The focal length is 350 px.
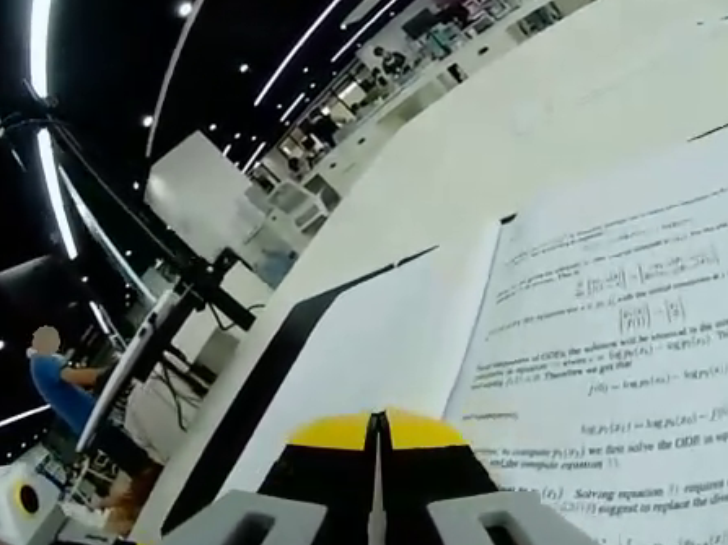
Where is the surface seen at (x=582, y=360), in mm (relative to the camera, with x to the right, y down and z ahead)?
(68, 28, 90)

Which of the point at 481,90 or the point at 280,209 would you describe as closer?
the point at 481,90

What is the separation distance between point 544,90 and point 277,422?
0.414 meters

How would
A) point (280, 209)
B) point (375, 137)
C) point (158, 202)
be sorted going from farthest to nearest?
1. point (158, 202)
2. point (280, 209)
3. point (375, 137)

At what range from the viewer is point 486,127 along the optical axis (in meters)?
0.359

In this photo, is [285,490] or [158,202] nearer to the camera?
[285,490]

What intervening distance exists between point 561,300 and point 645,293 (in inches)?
1.36

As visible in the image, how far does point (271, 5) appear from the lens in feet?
10.367

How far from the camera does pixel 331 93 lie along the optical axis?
4.965 meters

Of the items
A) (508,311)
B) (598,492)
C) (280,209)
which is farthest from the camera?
(280,209)

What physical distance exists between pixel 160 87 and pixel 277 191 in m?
1.985

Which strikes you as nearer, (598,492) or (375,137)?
(598,492)

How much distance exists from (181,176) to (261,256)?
1.634 m

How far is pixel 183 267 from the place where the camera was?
511 mm

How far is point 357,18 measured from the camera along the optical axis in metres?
4.735

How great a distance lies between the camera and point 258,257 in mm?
4060

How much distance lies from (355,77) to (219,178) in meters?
2.683

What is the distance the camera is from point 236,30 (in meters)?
3.173

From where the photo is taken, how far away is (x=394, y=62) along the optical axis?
476.9 centimetres

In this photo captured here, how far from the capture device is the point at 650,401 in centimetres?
6.2

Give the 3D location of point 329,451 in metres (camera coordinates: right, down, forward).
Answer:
(-0.009, 0.048, 0.083)

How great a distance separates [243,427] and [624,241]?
303 mm

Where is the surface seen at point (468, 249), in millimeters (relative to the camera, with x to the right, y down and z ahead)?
(60, -13, 193)
